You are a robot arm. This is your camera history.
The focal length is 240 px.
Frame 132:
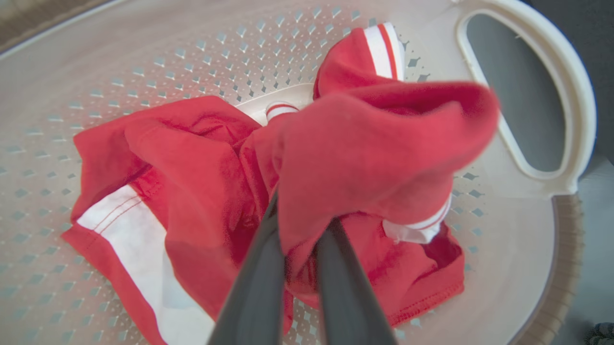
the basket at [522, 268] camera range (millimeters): 128
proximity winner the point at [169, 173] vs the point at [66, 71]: point at [66, 71]
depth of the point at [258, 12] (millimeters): 131
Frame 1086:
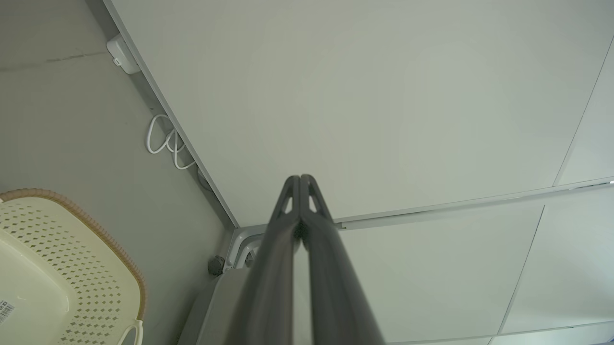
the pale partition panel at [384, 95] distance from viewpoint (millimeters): 646
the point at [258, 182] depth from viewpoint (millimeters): 836
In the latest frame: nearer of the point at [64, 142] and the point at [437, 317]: point at [64, 142]
